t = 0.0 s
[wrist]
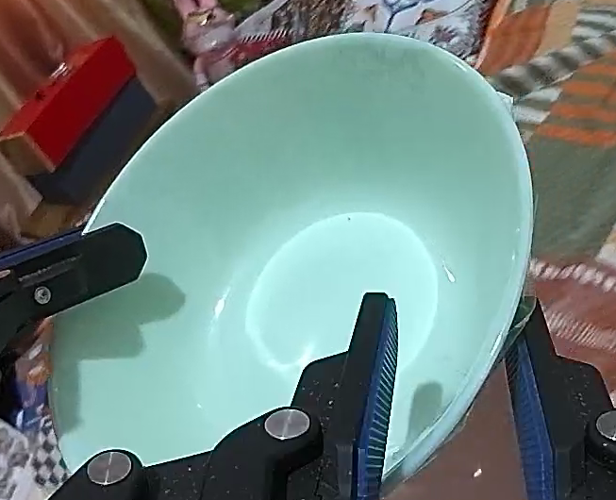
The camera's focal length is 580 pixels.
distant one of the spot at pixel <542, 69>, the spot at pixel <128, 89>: the spot at pixel <128, 89>
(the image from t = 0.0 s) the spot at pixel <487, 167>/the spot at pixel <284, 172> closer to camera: the spot at pixel <487, 167>
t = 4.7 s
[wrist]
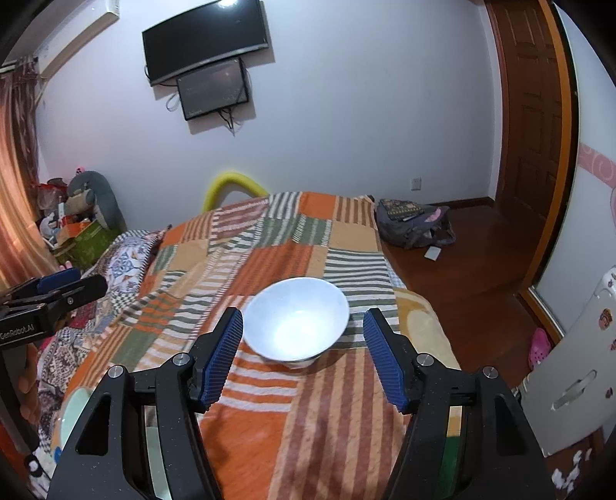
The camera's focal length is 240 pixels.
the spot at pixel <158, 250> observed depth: 29.9 in
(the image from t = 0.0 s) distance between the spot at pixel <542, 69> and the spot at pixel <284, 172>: 14.9 in
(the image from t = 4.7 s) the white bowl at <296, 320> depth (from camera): 13.8 in
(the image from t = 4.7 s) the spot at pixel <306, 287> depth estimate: 14.1 in
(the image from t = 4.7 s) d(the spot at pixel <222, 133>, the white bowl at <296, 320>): 50.5 in
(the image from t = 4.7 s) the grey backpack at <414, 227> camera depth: 49.5 in
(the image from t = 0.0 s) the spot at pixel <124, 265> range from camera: 6.9 in
